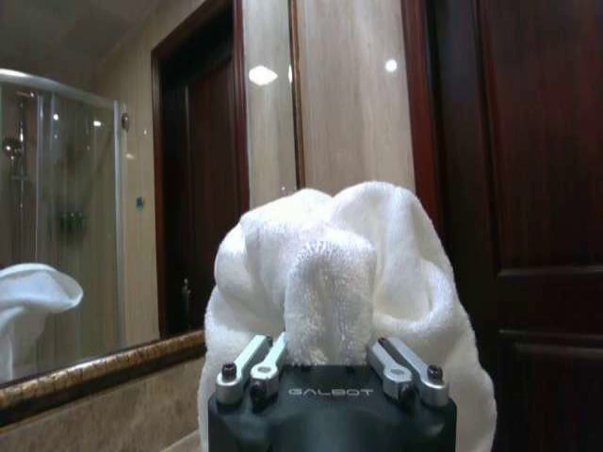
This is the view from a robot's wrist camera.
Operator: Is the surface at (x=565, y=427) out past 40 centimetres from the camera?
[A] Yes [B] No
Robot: A
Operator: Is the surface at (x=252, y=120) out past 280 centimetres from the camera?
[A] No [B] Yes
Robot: A
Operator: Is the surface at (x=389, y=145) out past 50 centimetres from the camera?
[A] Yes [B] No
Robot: A
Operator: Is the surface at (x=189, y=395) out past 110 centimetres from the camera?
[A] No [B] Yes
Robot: A
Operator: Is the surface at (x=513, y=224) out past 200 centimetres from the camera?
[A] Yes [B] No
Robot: B
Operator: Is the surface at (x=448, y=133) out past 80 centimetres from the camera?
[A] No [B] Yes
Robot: B
